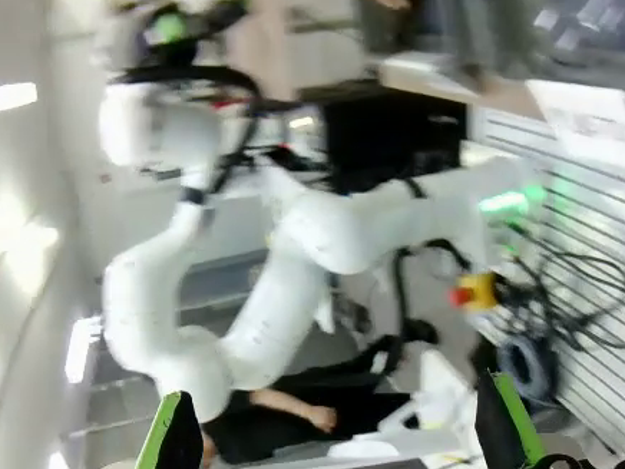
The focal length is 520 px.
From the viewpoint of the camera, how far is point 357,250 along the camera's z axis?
0.65m

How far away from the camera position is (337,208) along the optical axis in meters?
0.66

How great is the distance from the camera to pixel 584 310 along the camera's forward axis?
0.61 metres

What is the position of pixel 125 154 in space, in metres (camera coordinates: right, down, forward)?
(-0.245, -0.109, 0.655)

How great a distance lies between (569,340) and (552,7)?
426mm

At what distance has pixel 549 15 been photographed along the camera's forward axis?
18.67 inches

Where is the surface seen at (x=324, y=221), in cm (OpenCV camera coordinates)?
(1.5, -1.7, 65.4)

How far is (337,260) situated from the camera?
65.3 cm

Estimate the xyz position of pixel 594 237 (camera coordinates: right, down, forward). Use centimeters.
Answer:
(34.8, -0.2, 58.6)

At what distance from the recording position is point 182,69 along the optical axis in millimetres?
580

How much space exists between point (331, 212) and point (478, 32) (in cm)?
28.3

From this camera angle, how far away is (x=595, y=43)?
0.44 meters

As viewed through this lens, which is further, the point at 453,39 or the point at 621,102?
the point at 453,39

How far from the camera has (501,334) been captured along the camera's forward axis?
2.505 ft

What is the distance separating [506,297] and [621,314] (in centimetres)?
20.4

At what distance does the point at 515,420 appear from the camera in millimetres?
111

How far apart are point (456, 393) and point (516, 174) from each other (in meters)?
0.36

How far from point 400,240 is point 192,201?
0.946ft

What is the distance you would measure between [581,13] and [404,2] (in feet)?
0.97

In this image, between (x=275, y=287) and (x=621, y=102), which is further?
(x=275, y=287)
